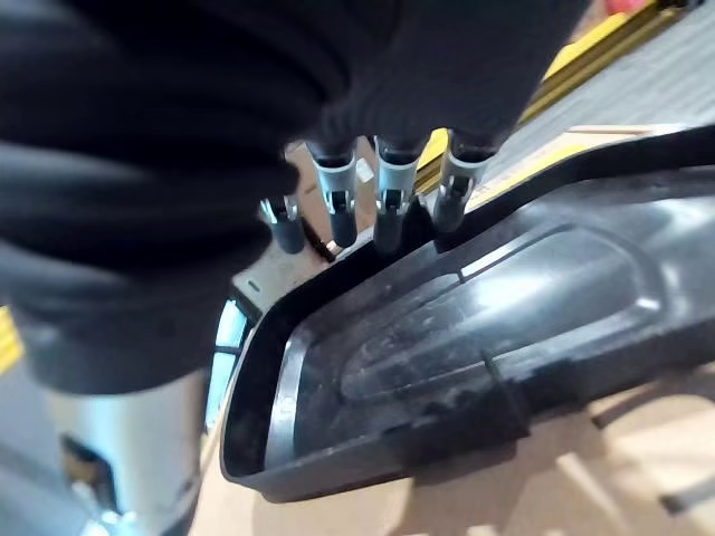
Depth reading at the point at [549, 374]? Answer in centimeters. Round it. Just the number.
Answer: 14
How much farther from the viewer is the point at [430, 383] than the point at [688, 519]? Answer in centimeters. Round it. Just the number.
Answer: 9
Can you see whether the point at [409, 495] or the point at [673, 448] is farther from the camera?
Answer: point at [409, 495]
